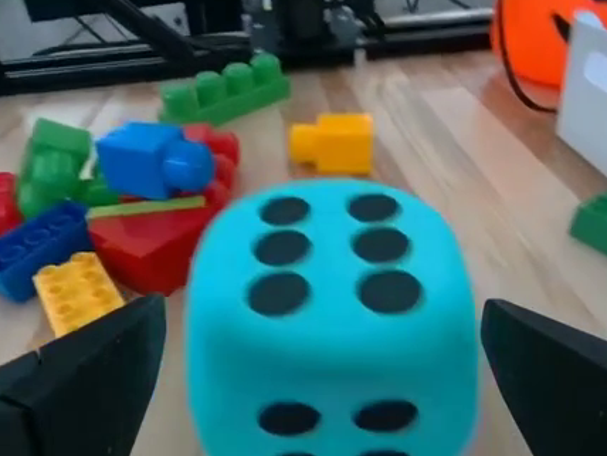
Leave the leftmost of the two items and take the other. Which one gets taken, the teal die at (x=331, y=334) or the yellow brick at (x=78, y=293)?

the teal die

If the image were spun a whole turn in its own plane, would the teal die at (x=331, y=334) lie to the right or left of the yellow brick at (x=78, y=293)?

right

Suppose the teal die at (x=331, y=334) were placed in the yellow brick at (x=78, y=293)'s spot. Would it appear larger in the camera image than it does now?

no

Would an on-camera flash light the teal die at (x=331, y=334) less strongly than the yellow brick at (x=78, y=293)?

no

